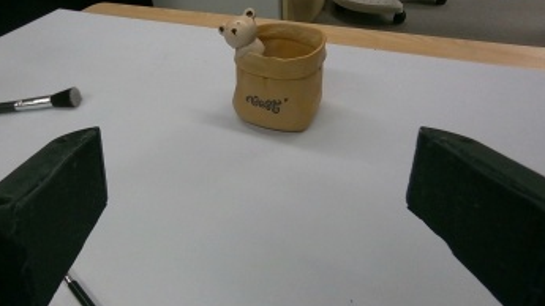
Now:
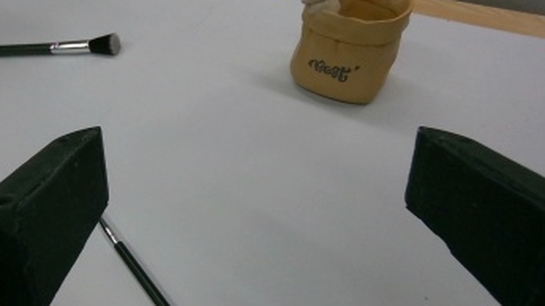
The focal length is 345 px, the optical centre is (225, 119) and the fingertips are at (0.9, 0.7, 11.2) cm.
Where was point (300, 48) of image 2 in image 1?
[238, 86]
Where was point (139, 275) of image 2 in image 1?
out of view
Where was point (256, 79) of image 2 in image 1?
[205, 118]
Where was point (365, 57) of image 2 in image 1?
[291, 90]
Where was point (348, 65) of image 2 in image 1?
[278, 98]
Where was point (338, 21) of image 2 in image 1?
[262, 61]
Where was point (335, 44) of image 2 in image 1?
[264, 81]
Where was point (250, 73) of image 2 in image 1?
[199, 113]
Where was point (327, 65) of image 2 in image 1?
[261, 99]
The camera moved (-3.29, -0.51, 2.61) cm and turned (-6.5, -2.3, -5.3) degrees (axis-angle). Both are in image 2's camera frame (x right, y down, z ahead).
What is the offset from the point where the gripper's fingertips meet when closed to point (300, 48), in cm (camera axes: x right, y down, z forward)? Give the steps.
Match in image 1: (238, 86)
Lens distortion: small
With the camera's turn undone = (238, 86) rotated by (6.5, 2.3, 5.3) degrees = (257, 48)
Disparity in x = 257 - 300 = -43 px
Pixels from centre = 257 - 225 = 32 px
Depth = (focal length * move right - pixels from centre * move ahead) / disparity = (345 * (-3.29) - 32 * 2.61) / (-43) = (-1135.05 - 83.52) / (-43) = -1218.57 / (-43) = 28.3 cm
Right of the camera = (x - centre x) * depth / focal length = (300 - 225) * 28.3 / 345 = 6.2 cm
Down from the camera = (y - centre y) * depth / focal length = (48 - 119) * 28.3 / 345 = -5.8 cm
Offset = (right, down, depth) - fingertips = (6.2, -5.8, 28.3) - (0.9, 0.7, 11.2) = (5.3, -6.5, 17.1) cm
Would closing now pinch that exact spot? no
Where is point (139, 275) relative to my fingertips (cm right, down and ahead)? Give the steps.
Match in image 1: out of view, so can't triangulate
Depth by eye ≈ 19.5 cm
Right of the camera = (x - centre x) * depth / focal length = (139 - 225) * 19.5 / 345 = -4.9 cm
Down from the camera = (y - centre y) * depth / focal length = (275 - 119) * 19.5 / 345 = 8.8 cm
Offset = (right, down, depth) - fingertips = (-4.9, 8.8, 19.5) - (0.9, 0.7, 11.2) = (-5.8, 8.1, 8.3) cm
Would closing now pinch that exact spot? no
